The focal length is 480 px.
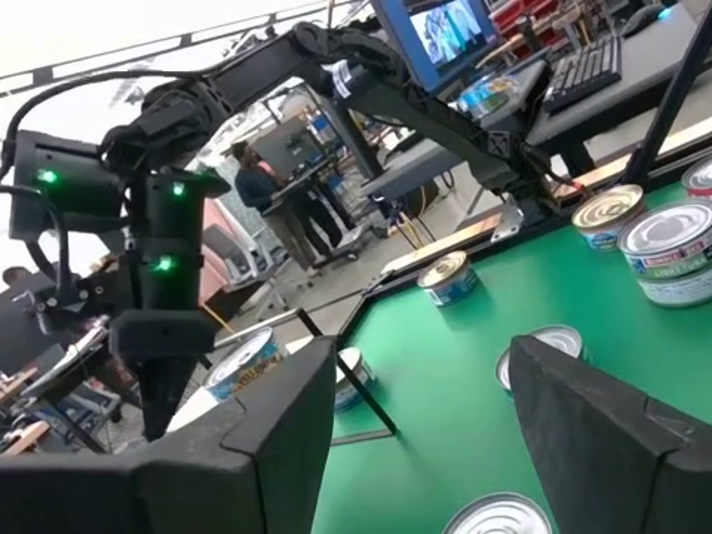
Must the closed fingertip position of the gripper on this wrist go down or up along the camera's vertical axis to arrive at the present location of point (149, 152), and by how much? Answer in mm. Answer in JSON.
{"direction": "up", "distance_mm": 110}

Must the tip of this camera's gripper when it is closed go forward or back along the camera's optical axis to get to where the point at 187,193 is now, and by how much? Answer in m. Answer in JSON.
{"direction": "forward", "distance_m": 0.277}

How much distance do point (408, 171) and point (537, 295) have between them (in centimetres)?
64.3

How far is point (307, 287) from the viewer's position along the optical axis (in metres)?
4.836

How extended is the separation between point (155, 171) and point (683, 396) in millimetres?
442

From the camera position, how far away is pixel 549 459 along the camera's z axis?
0.084 m

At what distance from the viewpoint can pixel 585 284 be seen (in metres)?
0.538

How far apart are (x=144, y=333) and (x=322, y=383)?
25.5cm

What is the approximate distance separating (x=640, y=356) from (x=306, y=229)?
448.8cm

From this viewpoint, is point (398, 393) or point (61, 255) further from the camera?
point (398, 393)

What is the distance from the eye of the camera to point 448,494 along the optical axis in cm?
40.5

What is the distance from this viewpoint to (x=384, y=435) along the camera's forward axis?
53.7cm

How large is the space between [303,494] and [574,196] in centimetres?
72.2

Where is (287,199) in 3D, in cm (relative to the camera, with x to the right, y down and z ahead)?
(-65.9, -64.9, 467.3)

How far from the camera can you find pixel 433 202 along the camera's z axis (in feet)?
13.579

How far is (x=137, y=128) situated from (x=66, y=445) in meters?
3.286

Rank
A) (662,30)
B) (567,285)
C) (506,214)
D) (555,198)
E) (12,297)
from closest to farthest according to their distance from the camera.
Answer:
(567,285) < (555,198) < (506,214) < (662,30) < (12,297)

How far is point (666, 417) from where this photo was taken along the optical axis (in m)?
0.065

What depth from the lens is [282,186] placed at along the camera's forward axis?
463.1cm

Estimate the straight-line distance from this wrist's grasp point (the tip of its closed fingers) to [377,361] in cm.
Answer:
61.5

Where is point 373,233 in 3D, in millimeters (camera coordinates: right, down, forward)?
(175, -334, 4827)

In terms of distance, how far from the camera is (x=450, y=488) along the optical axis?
0.411 m

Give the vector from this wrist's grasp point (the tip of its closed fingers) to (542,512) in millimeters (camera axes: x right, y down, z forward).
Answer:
(104, 138, 191)

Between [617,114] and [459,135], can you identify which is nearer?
[459,135]

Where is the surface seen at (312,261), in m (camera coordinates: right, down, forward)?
(-0.435, -0.052, 4.867)

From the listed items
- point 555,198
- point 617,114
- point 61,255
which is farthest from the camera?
point 617,114
